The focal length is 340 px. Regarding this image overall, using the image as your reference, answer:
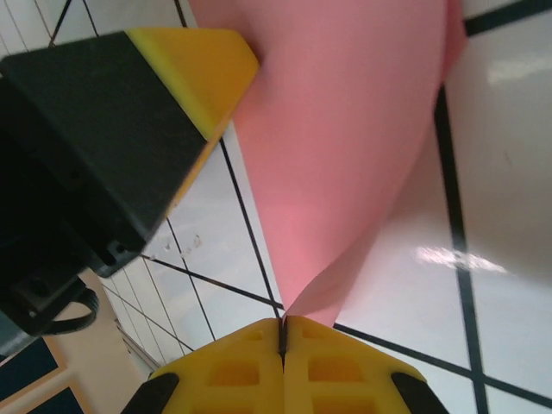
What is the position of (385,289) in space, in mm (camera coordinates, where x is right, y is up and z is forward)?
(39, -28, 121)

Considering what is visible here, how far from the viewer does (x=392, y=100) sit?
0.093 m

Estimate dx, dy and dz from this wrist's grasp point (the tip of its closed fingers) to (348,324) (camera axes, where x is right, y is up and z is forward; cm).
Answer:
(2.9, -1.4, 5.1)

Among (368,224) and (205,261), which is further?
(205,261)

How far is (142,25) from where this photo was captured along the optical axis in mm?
169

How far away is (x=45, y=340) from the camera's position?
57.8 centimetres

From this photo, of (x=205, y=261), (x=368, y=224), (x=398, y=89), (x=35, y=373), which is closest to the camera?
(x=398, y=89)

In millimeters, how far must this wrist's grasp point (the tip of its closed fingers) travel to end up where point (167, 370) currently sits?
37

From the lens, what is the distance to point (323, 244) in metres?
0.134

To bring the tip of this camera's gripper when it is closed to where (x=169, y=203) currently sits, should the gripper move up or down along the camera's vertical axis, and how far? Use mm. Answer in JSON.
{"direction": "up", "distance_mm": 37}

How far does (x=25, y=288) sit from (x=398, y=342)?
122mm

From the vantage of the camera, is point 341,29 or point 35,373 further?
point 35,373

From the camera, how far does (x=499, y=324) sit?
95 mm

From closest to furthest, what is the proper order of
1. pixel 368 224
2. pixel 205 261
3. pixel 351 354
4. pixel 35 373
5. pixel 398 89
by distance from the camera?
pixel 351 354 → pixel 398 89 → pixel 368 224 → pixel 205 261 → pixel 35 373

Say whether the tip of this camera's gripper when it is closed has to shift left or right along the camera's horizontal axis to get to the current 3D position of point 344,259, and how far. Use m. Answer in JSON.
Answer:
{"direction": "right", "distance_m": 0.024}

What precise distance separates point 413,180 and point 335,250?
44 mm

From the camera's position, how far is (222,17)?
5.00 inches

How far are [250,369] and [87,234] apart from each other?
0.226ft

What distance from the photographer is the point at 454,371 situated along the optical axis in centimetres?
11.3

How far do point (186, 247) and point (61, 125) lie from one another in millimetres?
162

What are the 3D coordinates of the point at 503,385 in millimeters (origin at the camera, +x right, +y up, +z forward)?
(69, -53, 102)

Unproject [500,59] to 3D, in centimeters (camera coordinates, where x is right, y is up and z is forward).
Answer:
(4.8, 3.2, 7.2)

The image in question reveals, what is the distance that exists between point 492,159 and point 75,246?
12.0cm

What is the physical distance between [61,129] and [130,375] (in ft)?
2.397

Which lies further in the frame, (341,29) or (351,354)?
(341,29)

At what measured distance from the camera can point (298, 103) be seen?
11.7 centimetres

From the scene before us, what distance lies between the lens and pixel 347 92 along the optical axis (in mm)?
102
